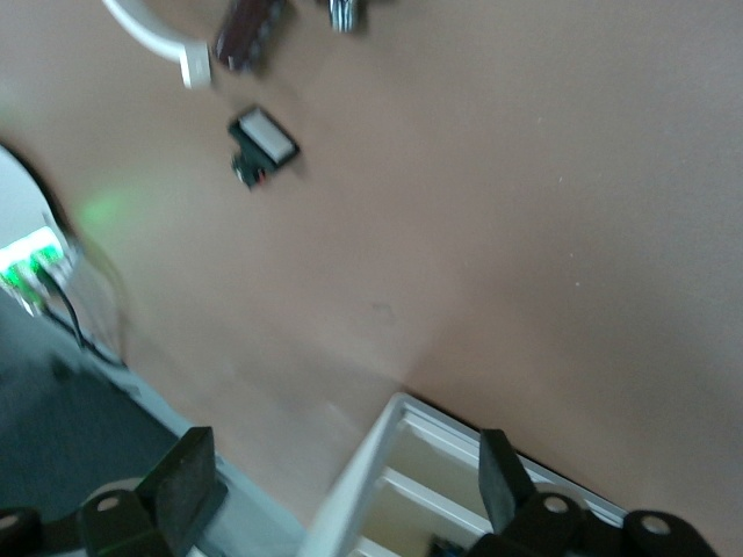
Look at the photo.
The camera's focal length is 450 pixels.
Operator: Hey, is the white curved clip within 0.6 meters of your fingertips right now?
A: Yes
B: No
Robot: A
